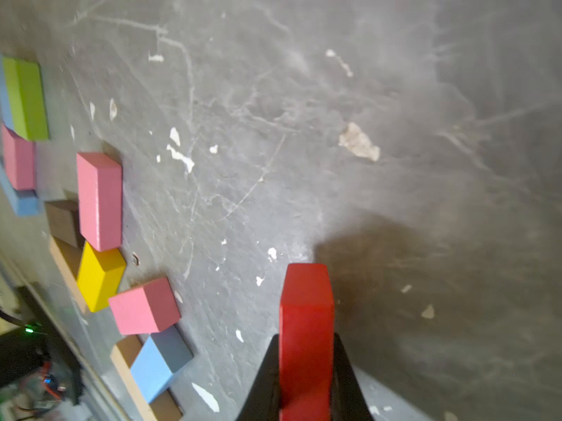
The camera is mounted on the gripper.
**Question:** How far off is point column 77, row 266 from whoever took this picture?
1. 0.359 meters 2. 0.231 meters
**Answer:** 2

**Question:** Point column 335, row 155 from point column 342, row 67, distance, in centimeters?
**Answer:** 2.8 centimeters

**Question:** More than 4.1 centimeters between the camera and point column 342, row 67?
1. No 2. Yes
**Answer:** 2

